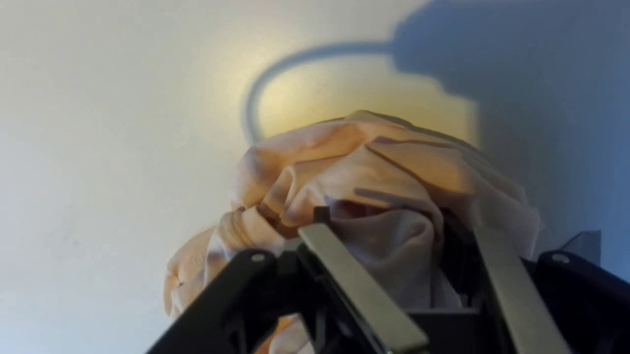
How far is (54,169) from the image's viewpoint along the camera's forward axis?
0.25m

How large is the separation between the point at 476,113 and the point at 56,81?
254mm

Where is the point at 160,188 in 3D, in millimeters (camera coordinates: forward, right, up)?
(239, -103, -6)

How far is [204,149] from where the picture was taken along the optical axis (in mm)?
226

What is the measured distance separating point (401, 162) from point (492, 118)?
0.227ft

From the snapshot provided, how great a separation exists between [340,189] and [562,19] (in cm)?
13.9

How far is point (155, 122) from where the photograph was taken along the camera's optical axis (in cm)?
22.6

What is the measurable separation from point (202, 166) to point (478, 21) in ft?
0.58

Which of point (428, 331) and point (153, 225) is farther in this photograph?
point (153, 225)

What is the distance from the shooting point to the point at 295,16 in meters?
0.20

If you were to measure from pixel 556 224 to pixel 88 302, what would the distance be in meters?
0.33

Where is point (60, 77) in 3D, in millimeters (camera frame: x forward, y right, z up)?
(227, -160, 64)

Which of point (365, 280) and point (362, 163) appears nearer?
point (365, 280)

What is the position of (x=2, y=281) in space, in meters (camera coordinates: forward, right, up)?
(0.287, -0.249, -0.082)

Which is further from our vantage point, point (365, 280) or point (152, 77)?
point (152, 77)

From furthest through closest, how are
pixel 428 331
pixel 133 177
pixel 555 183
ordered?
pixel 133 177
pixel 555 183
pixel 428 331

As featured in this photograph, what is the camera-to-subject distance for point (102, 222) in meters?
0.26

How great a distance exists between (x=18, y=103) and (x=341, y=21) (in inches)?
8.51

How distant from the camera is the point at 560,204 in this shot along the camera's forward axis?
0.20m

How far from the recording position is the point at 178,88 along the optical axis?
217 mm

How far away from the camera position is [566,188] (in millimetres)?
201

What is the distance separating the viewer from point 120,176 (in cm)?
24.1

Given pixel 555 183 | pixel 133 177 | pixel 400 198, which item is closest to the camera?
pixel 400 198
